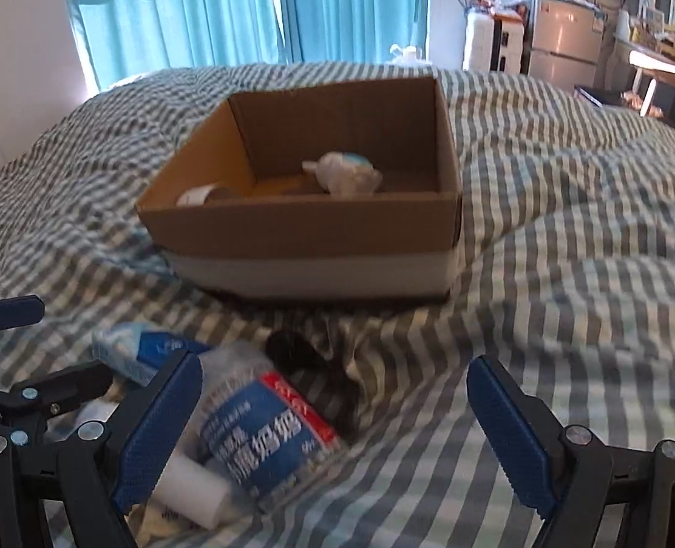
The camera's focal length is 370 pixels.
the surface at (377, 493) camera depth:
6 inches
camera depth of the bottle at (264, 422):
7 inches
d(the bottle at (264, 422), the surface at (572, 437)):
6 inches
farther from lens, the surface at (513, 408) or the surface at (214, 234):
The surface at (214, 234)
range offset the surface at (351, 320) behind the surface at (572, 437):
8 inches
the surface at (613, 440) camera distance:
4 inches
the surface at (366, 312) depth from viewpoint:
11 inches
